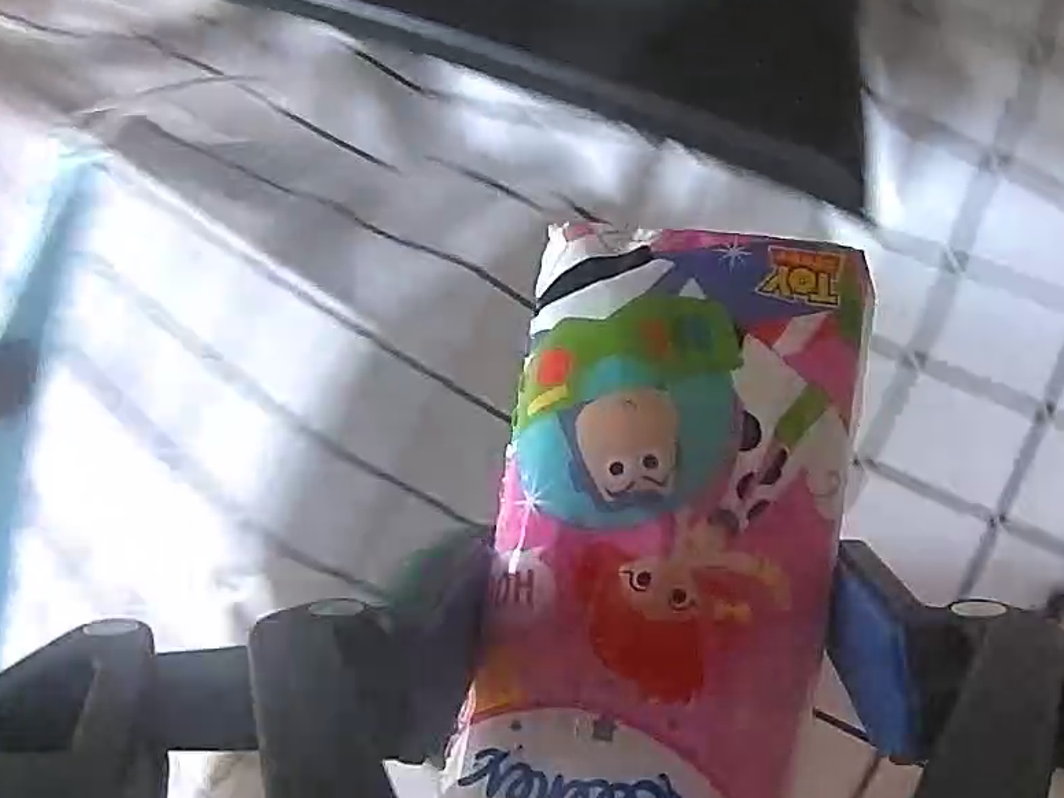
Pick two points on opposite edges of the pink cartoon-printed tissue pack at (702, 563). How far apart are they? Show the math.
Real span ≈ 4.2 cm
Endpoints: (498, 521), (829, 590)
Span in pixels = √((829 - 498)² + (590 - 521)²) = 338 px
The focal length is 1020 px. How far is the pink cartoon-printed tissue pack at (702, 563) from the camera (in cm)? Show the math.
Distance = focal length · real span / span in pixels = 1020 · 4.2 / 338 = 12.7 cm
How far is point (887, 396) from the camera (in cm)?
32.7
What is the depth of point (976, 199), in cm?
30.9
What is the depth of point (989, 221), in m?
0.309
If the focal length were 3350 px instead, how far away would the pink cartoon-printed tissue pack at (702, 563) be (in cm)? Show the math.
Distance = focal length · real span / span in pixels = 3350 · 4.2 / 338 = 41.6 cm
